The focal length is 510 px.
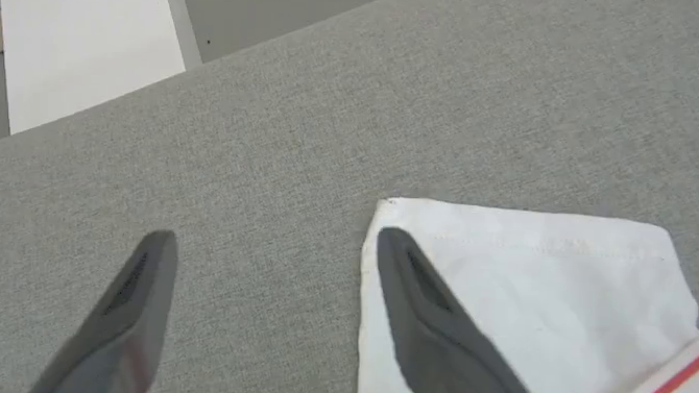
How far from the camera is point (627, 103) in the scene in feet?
0.874

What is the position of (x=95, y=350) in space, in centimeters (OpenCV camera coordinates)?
(-3.9, 2.4, 7.3)

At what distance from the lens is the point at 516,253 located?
0.233 metres

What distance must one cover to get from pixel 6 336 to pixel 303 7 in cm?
66.9

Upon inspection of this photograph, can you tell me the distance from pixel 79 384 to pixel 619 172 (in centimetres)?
24.4

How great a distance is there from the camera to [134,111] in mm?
289

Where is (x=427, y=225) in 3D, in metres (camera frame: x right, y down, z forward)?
(0.033, 0.013, 0.240)

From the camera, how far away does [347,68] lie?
0.289 m

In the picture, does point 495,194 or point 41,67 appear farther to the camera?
point 41,67

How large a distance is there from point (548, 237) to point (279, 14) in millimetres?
653

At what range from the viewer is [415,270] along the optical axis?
103 millimetres

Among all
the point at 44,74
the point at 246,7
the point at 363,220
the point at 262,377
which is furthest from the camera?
the point at 246,7

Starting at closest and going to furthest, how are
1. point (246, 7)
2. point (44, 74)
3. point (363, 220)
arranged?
point (363, 220)
point (44, 74)
point (246, 7)

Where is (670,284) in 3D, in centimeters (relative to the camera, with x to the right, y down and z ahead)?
(12.8, 3.6, 22.9)

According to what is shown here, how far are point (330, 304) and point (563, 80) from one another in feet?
0.525

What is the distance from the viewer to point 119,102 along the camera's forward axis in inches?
11.54

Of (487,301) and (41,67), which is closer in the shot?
(487,301)

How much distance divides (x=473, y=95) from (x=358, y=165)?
0.225ft

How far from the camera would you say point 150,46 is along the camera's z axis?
57.2 cm

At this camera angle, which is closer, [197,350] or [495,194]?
[197,350]

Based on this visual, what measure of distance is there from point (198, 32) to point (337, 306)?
2.181ft

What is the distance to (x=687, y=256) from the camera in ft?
0.766

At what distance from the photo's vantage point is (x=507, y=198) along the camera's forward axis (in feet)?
0.812
